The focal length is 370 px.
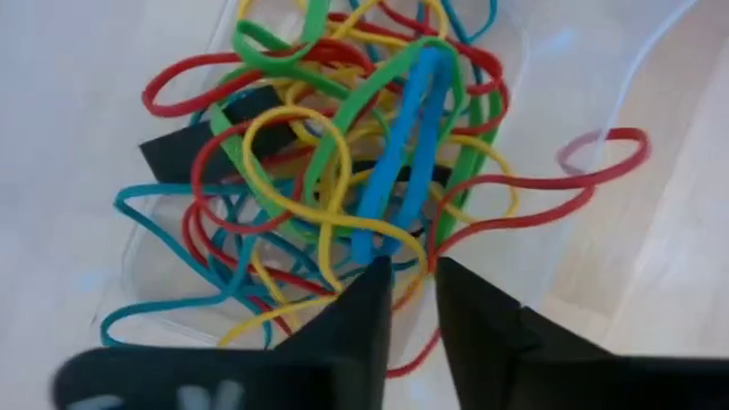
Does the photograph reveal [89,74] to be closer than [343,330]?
No

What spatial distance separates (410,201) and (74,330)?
0.14m

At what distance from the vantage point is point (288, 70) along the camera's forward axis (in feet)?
0.37

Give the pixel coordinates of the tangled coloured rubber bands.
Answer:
(342,171)

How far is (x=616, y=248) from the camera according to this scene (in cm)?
16.6

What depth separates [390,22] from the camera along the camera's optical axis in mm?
141

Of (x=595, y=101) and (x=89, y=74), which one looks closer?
(x=89, y=74)

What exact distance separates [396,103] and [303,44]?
0.113 feet

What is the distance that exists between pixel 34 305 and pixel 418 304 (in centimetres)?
14.9

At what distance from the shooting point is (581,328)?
0.17 meters

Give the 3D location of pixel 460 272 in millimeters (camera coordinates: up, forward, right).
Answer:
(-16, 92, 23)

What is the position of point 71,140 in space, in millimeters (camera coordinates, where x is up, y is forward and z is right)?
(26, 138, -112)

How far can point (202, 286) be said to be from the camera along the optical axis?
14.5 cm

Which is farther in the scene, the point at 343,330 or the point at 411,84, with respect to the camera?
the point at 411,84

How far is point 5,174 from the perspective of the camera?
136mm

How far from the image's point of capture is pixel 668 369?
1.31 inches

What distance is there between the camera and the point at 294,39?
0.471 ft

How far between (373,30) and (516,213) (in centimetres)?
9.5
